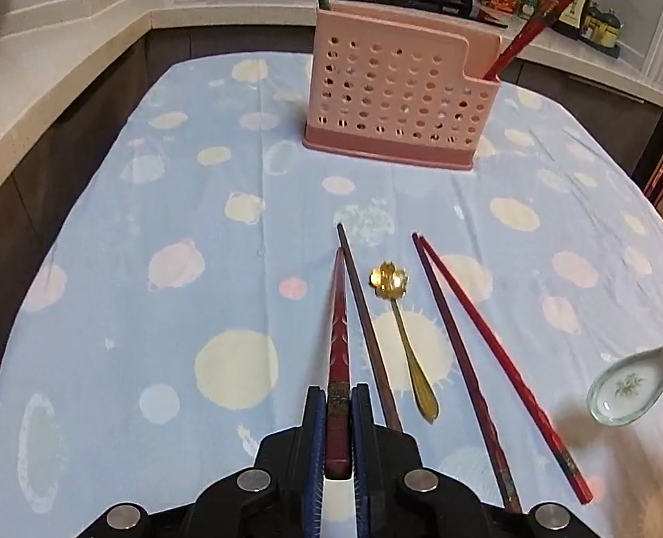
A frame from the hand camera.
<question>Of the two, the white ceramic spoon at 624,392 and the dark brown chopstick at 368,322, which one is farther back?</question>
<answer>the dark brown chopstick</answer>
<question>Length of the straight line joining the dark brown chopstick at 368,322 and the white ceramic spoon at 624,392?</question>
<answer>17.1 cm</answer>
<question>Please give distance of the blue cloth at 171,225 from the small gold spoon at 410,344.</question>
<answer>20.4 cm</answer>
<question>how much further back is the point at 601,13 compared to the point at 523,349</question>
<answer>67.3 cm</answer>
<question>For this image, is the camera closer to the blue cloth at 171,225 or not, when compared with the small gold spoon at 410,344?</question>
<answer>nope</answer>
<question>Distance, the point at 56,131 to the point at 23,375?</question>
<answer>34.9 cm</answer>
